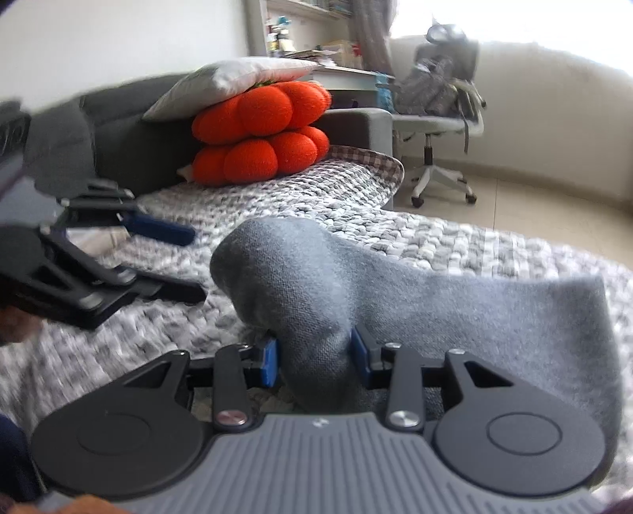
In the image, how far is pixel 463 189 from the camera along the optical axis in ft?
4.857

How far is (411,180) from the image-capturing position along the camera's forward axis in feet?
5.768

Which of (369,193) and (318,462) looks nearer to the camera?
(318,462)

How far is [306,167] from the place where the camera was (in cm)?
69.4

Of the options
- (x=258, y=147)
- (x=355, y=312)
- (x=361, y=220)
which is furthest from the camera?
(x=258, y=147)

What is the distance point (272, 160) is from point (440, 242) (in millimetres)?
460

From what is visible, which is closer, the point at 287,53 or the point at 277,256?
the point at 277,256

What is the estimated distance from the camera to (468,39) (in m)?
1.163

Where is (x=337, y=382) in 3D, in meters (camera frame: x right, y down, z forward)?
(0.008, 0.050, 0.116)

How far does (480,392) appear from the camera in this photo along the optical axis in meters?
0.060

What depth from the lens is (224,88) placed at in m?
0.549

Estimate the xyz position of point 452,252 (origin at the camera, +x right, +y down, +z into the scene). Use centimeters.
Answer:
(14.3, -1.1, 28.8)

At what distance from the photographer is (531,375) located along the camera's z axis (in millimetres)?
107

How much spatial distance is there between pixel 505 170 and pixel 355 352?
2.295 m

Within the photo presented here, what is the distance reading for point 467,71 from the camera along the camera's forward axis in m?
1.216

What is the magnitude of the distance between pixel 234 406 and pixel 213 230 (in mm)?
372

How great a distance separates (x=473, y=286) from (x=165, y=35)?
1.403 m
